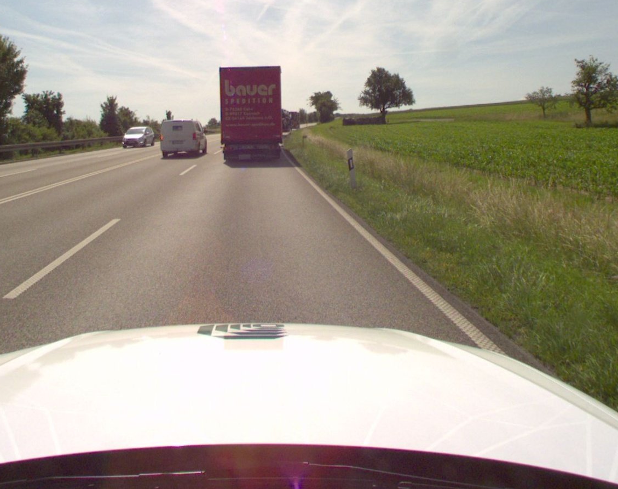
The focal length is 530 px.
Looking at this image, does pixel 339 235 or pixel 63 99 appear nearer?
pixel 339 235

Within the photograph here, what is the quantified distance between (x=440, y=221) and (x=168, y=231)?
3910 millimetres

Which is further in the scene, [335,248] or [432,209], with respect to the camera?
[432,209]

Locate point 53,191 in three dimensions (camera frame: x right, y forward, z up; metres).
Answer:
(-6.37, 12.54, 1.20)

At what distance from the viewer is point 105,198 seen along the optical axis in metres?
11.1

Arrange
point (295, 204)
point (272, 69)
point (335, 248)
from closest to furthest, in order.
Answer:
1. point (335, 248)
2. point (295, 204)
3. point (272, 69)

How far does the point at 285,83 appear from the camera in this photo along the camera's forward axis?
2079 centimetres

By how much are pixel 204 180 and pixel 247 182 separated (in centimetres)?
152

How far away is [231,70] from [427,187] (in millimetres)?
11160

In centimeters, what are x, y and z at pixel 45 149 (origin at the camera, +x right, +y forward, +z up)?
(-1817, 3396, 608)

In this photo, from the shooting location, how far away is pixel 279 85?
20.8 meters

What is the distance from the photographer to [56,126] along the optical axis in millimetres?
37927

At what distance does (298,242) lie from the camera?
23.7 ft

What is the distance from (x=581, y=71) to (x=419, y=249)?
54342 mm

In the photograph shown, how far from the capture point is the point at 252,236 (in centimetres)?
745

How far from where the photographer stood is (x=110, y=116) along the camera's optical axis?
50449 millimetres

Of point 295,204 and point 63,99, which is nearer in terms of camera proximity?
point 295,204

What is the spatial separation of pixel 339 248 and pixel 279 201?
3.99 meters

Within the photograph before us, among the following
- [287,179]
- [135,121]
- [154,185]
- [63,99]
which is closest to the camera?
[154,185]

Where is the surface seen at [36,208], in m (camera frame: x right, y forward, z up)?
(-5.34, 9.88, 0.62)

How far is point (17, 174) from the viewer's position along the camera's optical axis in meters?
17.6

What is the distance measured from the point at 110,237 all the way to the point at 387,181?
9.02 meters

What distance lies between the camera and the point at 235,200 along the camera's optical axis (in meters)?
10.8
